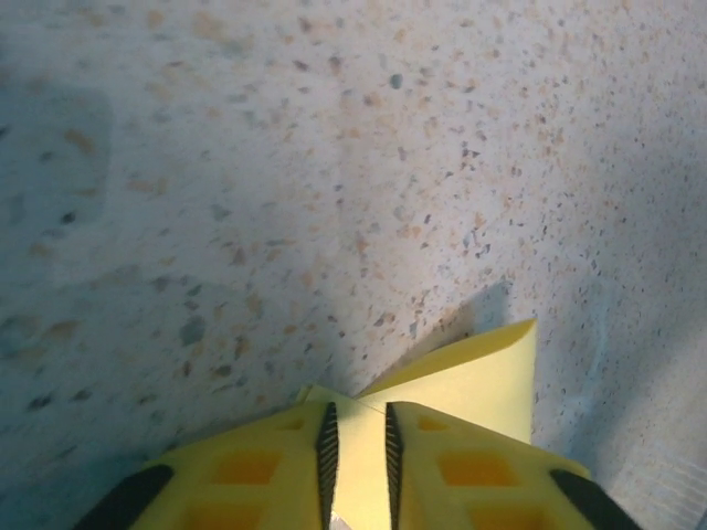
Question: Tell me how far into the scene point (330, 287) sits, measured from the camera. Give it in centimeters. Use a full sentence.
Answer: Point (330, 287) lies at roughly 8.8 centimeters from the camera.

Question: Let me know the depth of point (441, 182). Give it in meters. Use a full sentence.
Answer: Measured from the camera, point (441, 182) is 0.103 meters away.

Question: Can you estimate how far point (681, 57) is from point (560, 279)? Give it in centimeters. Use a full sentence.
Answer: The direct distance between point (560, 279) and point (681, 57) works out to 11.9 centimeters.

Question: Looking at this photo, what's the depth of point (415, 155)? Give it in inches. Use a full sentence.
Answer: Along the camera's viewing axis, point (415, 155) is 3.8 inches out.

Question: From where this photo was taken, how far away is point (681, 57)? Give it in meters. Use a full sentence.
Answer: Seen from the camera, point (681, 57) lies at a depth of 0.182 meters.

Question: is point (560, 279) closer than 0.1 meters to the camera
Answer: no

